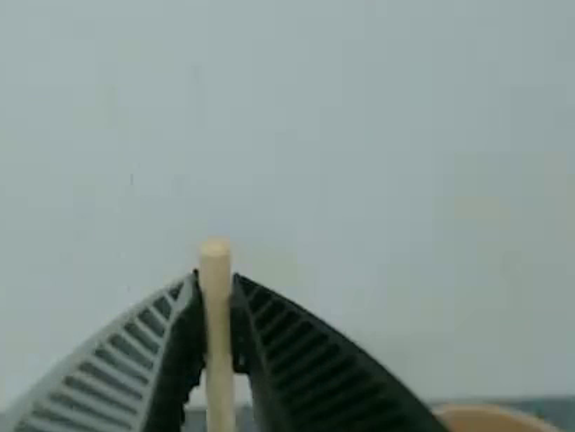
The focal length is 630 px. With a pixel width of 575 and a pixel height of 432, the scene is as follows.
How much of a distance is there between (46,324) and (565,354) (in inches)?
16.76

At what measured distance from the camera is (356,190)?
0.435 meters

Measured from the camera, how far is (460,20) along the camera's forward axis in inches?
15.30

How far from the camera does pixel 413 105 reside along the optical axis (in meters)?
0.412

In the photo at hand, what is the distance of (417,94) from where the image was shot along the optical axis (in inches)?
16.08

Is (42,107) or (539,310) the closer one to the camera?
(42,107)

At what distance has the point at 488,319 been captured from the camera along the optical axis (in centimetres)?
52.3

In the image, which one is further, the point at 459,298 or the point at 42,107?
the point at 459,298

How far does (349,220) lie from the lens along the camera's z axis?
17.58 inches

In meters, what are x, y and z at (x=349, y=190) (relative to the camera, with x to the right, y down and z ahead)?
(0.043, -0.018, 0.434)

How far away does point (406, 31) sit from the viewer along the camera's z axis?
38.5 cm

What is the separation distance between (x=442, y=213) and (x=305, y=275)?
0.357ft

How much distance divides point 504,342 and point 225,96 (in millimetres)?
323

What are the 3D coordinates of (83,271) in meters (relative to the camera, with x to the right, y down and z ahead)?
(-0.136, 0.037, 0.422)

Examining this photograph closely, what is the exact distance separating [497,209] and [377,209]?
9.3 centimetres

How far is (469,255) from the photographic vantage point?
486 mm

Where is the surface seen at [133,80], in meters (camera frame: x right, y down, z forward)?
(-0.090, -0.079, 0.365)

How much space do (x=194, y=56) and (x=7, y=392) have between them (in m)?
0.277

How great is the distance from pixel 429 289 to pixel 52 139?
29.6 centimetres

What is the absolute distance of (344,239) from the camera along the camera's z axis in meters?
0.453

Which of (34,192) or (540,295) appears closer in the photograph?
(34,192)
